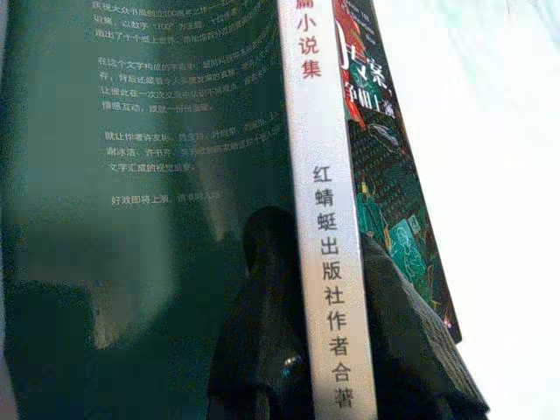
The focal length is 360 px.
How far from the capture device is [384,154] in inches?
6.48

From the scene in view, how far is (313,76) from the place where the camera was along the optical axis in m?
0.061

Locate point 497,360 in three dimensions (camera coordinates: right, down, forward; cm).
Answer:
(11.2, 7.9, 18.7)

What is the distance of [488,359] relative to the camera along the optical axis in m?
0.184

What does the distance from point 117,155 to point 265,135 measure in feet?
0.159

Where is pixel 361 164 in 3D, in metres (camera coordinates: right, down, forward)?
(0.033, -0.020, 0.149)

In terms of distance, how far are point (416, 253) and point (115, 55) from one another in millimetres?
147

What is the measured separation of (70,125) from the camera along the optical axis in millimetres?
112

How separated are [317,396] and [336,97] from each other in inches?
1.95

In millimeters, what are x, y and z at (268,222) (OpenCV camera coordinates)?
(-4, 3, 85)

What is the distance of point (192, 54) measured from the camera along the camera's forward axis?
0.128 metres

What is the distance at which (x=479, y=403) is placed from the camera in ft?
0.176

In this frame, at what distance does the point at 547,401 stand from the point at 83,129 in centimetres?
27.1

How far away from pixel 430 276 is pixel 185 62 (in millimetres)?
140

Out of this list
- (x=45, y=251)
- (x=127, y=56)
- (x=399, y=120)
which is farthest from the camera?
(x=399, y=120)

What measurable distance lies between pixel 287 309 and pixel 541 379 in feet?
0.726

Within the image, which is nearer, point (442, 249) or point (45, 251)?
point (45, 251)

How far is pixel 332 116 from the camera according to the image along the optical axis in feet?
0.199

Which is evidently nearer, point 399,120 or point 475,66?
point 399,120

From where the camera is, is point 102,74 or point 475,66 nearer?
point 102,74

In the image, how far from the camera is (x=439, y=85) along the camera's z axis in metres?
0.220

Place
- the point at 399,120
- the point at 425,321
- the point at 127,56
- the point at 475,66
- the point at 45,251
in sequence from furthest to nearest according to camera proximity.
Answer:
the point at 475,66
the point at 399,120
the point at 127,56
the point at 45,251
the point at 425,321

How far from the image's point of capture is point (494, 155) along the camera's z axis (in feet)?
0.780
